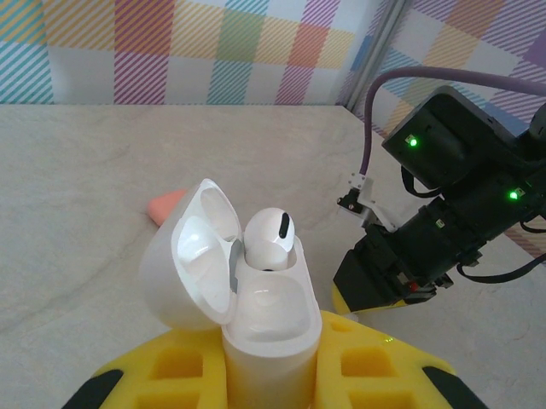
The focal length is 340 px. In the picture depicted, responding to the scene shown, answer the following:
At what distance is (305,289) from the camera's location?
81 mm

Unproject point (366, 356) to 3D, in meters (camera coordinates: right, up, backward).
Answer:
(0.020, -0.031, -0.068)

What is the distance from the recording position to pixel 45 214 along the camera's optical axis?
34.7 cm

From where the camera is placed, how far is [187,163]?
0.49m

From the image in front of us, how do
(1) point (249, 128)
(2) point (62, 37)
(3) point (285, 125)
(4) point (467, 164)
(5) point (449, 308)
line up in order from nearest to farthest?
1. (4) point (467, 164)
2. (5) point (449, 308)
3. (2) point (62, 37)
4. (1) point (249, 128)
5. (3) point (285, 125)

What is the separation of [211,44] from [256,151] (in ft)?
0.70

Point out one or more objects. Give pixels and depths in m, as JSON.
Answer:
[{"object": "open charging case", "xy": [265, 318], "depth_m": 0.071}]

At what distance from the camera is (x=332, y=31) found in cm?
73.2

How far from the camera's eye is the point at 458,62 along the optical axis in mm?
707

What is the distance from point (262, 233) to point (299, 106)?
73.1 cm

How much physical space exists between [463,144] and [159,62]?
49.4 centimetres

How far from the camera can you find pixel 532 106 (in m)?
0.62

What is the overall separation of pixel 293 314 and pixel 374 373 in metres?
0.02

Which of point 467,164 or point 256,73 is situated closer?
point 467,164

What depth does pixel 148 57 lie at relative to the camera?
0.55 metres

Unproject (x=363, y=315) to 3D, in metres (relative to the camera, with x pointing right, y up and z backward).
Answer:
(0.106, -0.123, -0.373)

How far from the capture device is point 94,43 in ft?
1.60

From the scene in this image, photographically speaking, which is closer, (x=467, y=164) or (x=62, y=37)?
(x=467, y=164)
